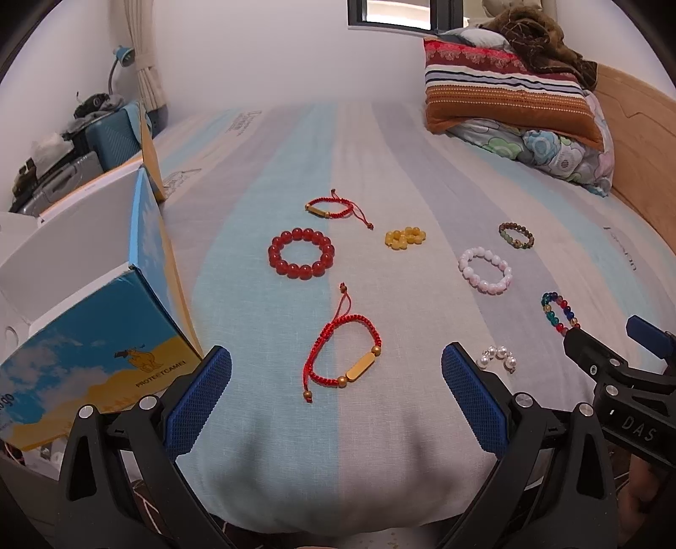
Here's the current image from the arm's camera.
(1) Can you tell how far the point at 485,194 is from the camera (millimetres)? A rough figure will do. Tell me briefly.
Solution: About 424 mm from the camera.
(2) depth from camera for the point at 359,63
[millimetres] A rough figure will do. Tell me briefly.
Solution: About 889 mm.
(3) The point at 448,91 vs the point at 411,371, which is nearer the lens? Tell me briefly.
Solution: Looks like the point at 411,371.
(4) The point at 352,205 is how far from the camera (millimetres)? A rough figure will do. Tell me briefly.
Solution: Close to 351 mm.
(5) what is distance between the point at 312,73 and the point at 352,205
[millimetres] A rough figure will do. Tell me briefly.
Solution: About 1026 mm apart.
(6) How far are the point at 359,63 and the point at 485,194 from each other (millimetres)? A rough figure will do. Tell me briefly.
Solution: 962 mm or so.
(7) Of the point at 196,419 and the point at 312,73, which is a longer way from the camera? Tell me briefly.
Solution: The point at 312,73 is farther.
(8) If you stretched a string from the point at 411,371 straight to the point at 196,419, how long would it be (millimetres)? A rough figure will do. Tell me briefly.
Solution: Looks like 165 mm.
